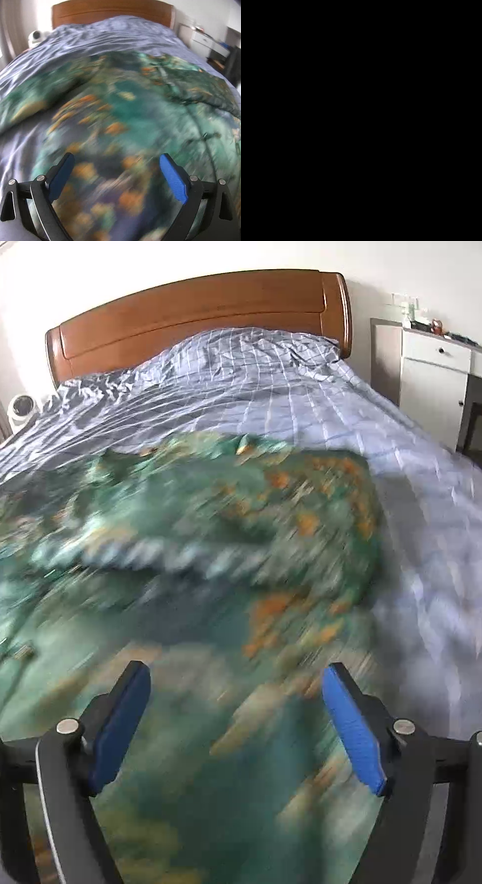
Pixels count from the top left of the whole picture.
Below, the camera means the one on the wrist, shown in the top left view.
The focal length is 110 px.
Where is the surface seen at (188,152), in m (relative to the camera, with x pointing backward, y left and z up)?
(-0.146, -0.102, -0.047)

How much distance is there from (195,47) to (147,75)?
1.637 m

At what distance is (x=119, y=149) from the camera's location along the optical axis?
145mm

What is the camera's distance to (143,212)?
0.095 meters

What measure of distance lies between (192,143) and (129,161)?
0.352 feet

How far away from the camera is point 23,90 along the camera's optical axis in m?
0.205

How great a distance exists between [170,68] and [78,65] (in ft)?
0.965

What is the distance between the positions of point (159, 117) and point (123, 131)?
0.233 ft

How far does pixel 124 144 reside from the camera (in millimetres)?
151

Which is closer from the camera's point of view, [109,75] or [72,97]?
[72,97]

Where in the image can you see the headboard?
(112, 13)

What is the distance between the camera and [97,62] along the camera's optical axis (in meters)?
0.299

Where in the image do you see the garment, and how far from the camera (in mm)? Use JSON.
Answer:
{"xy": [117, 111], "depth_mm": 192}

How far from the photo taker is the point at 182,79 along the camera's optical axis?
0.873 feet

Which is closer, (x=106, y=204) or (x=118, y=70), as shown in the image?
(x=106, y=204)

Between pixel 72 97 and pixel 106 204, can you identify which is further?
pixel 72 97

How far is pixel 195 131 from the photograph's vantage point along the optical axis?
0.173 metres

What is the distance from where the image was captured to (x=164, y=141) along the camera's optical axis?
15.8 centimetres

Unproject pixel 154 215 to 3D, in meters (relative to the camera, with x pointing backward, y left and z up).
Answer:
(-0.093, -0.040, -0.106)
